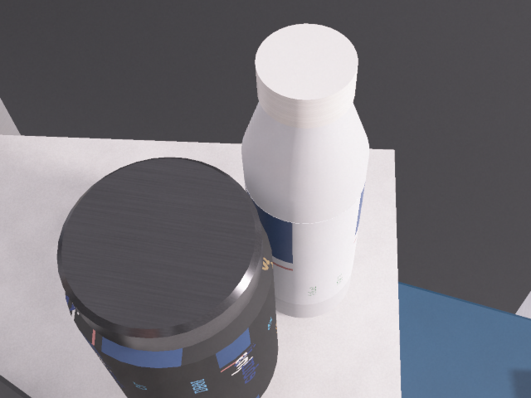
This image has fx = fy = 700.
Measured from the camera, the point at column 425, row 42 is 60.5cm away.
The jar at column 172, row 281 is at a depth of 20.8cm.
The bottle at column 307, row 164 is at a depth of 21.9cm.
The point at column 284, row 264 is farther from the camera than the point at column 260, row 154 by 4.4cm.
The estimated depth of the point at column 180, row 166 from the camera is 23.1cm.
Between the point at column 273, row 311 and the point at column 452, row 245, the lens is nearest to the point at column 273, row 311.
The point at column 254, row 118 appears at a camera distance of 22.7cm.
